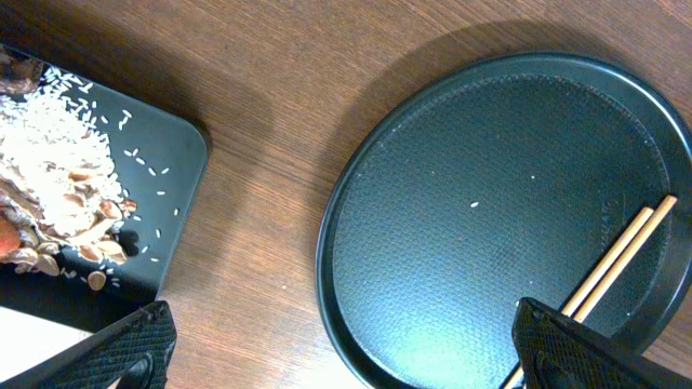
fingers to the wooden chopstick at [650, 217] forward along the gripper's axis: 0.223 metres
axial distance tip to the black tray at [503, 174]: 0.221 metres
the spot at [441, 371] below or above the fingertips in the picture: below
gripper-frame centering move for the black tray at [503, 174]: right 0.140 metres / down 0.050 metres
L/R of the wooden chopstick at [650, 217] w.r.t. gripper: right
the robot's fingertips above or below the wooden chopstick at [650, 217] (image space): below
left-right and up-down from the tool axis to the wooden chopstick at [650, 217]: right 0.293 metres / down 0.095 metres
